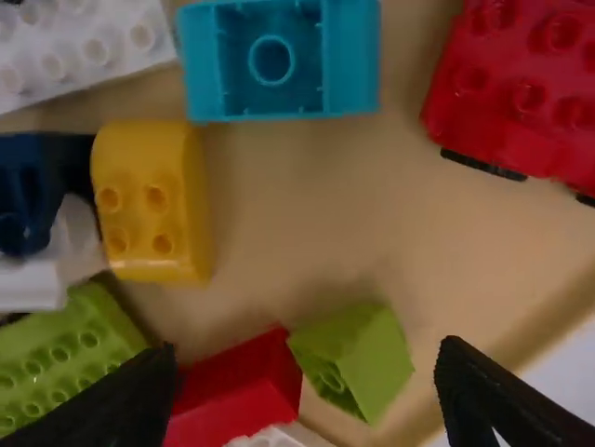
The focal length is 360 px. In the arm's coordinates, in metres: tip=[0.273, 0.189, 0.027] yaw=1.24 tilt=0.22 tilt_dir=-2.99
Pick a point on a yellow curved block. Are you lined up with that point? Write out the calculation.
Yellow curved block: at (153, 199)
Where the gripper would land: (320, 277)
Gap right in the image ~ -0.055 m
Gap up in the image ~ 0.035 m
Image right, in the arm's axes = (cos(yaw), sin(yaw)) = (cos(1.24), sin(1.24)) = (0.325, 0.946)
Image up, in the arm's axes = (-sin(yaw), cos(yaw)) = (-0.946, 0.325)
Move = gap right * image right + gap up * image up = -0.055 * (0.325, 0.946) + 0.035 * (-0.946, 0.325) = (-0.051, -0.041) m
Goal = tip + move = (0.273, 0.189) + (-0.051, -0.041) = (0.222, 0.148) m
Distance to move = sqrt((-0.051)**2 + (-0.041)**2) = 0.065 m
Lined up (within 0.02 m)? 0.065 >= 0.02, so no
